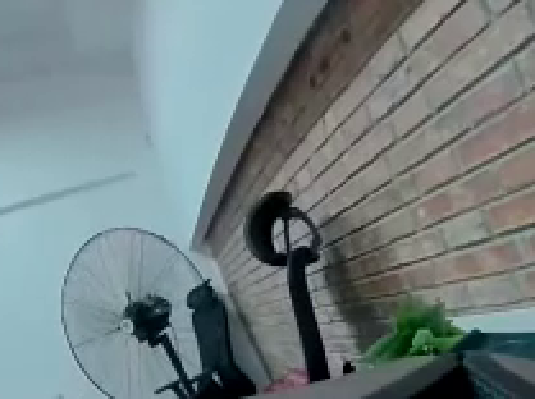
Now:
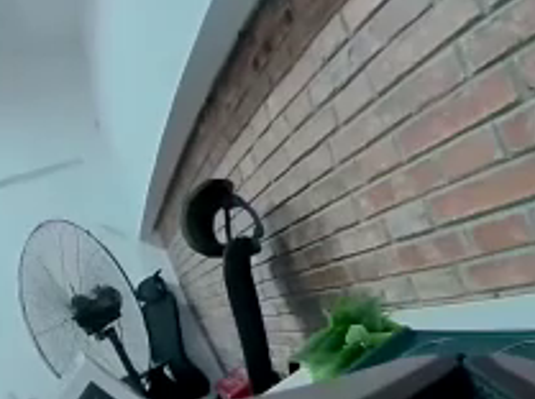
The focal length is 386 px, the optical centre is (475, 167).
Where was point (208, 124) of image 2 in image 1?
[263, 138]
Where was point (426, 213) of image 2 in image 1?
[483, 222]
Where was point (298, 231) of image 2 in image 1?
[353, 241]
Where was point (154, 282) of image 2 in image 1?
[204, 291]
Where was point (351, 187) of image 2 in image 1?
[409, 199]
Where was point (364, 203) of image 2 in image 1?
[422, 213]
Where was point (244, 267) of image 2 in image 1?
[301, 275]
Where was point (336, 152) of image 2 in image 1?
[394, 165]
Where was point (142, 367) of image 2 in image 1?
[192, 372]
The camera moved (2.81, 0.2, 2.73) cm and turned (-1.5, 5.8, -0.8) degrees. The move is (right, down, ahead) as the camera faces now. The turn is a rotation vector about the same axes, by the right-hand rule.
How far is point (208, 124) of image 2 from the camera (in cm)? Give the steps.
In image 1: (263, 138)
Lens distortion: too large to triangulate
Estimated depth ~ 107.9 cm
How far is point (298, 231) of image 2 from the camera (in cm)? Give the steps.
In image 1: (353, 241)
Lens distortion: too large to triangulate
Estimated depth ~ 88.3 cm
